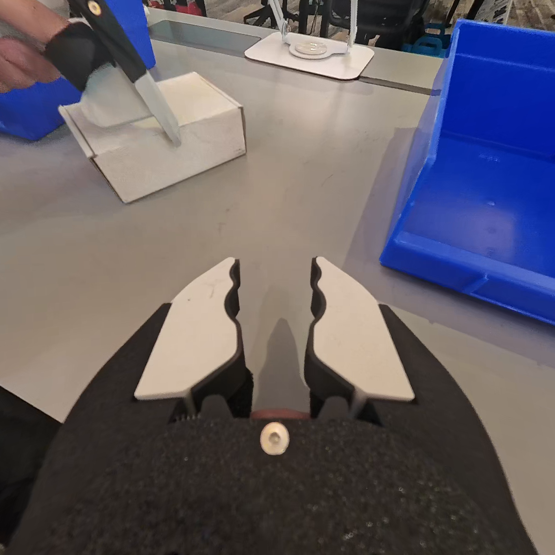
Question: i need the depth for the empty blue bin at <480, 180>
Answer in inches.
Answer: 10.9 inches from the camera.

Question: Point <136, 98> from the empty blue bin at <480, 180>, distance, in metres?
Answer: I get 0.366 metres.

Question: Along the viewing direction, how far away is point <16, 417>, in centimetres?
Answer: Roughly 16.6 centimetres.

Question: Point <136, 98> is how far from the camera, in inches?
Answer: I'd estimate 7.4 inches.

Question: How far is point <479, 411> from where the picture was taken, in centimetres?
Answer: It's about 15.5 centimetres away.

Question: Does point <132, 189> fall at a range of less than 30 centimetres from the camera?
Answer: yes

